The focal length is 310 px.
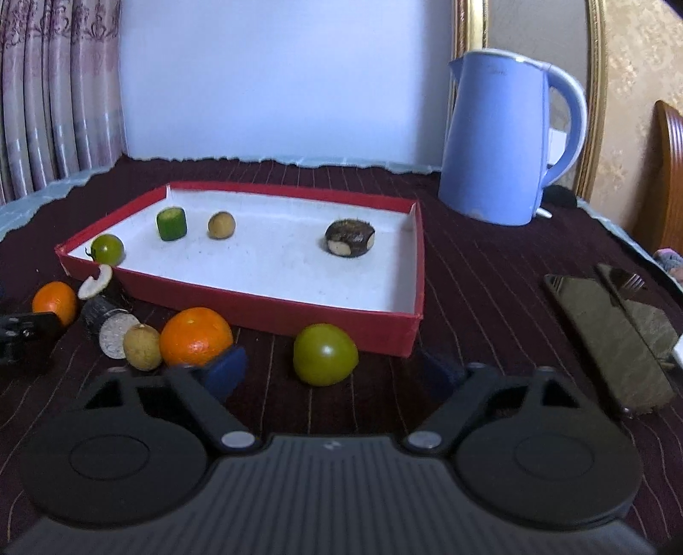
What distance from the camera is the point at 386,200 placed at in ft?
1.069

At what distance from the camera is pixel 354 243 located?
0.270 meters

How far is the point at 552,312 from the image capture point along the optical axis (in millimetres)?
215

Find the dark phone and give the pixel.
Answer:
(610, 337)

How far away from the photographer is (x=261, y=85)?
0.836 metres

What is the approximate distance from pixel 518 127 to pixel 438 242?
20.0 centimetres

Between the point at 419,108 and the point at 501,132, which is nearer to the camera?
the point at 501,132

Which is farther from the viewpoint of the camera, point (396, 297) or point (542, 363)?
point (396, 297)

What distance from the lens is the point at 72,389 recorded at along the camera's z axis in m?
0.139

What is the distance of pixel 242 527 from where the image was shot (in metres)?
0.034

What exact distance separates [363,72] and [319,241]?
68.8cm

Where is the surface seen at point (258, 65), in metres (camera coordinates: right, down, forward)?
(-0.220, -0.624, 0.803)

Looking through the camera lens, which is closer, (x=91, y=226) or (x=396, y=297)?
(x=396, y=297)

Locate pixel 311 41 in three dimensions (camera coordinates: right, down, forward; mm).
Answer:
(-57, -652, 735)

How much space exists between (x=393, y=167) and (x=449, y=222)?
27.3 cm

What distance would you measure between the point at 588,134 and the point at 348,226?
2.449 ft

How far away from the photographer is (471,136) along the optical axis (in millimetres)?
363

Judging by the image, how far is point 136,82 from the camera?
0.905 m
